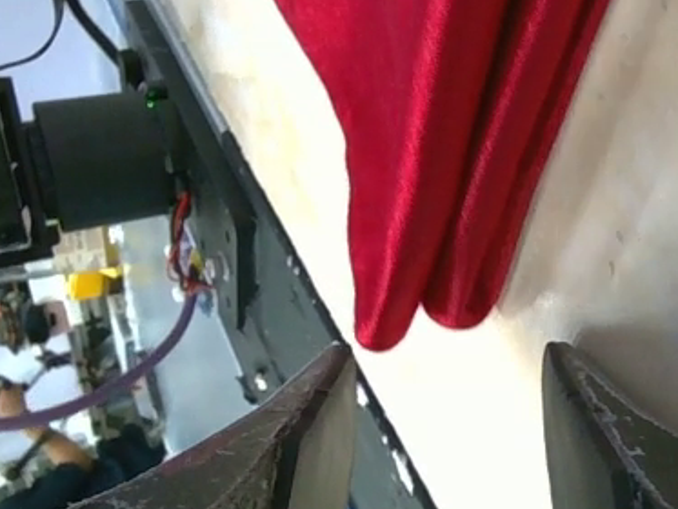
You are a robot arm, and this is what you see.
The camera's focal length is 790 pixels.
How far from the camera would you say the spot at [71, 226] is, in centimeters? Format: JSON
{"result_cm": 38.9}

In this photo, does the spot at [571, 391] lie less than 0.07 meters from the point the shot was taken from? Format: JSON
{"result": false}

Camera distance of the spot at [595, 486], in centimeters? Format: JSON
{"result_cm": 8.8}

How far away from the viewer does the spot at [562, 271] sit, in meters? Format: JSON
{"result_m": 0.139}

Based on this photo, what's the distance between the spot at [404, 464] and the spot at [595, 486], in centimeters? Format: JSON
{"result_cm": 15.5}

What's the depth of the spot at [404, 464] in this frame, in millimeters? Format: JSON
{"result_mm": 239}

